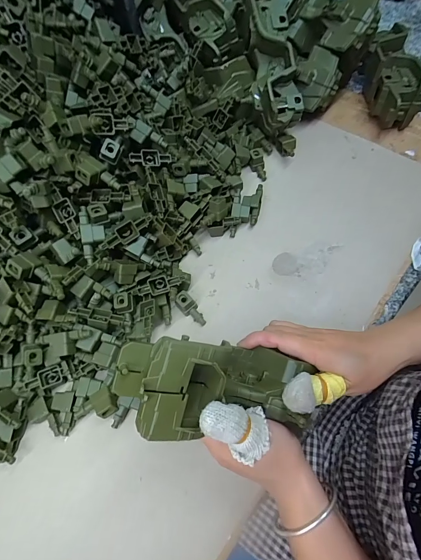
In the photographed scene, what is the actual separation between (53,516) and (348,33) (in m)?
0.69

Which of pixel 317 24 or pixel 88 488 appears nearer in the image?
pixel 88 488

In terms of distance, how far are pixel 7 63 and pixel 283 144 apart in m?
0.35

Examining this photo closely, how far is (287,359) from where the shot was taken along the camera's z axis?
0.871 ft

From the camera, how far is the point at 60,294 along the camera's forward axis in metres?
0.32

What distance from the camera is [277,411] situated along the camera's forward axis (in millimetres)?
248

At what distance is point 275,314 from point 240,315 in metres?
0.04

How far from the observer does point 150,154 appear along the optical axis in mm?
410

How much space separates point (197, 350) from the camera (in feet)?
0.74

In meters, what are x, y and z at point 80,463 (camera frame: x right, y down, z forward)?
(-0.141, 0.201, 0.328)

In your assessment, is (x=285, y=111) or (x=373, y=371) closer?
(x=373, y=371)

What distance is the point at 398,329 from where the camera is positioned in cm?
29.7

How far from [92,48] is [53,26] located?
46 millimetres

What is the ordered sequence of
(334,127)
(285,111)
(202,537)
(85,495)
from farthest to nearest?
1. (334,127)
2. (285,111)
3. (85,495)
4. (202,537)

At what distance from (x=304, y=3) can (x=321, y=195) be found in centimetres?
29.0

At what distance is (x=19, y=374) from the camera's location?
355 millimetres

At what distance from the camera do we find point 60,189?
34.7 cm

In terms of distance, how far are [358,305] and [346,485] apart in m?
0.23

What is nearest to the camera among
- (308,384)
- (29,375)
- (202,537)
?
(308,384)

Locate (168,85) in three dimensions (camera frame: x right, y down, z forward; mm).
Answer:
(-58, -273, 449)

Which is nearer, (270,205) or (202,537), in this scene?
(202,537)

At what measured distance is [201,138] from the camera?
447 millimetres

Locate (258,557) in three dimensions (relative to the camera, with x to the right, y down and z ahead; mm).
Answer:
(66, 378, 394)
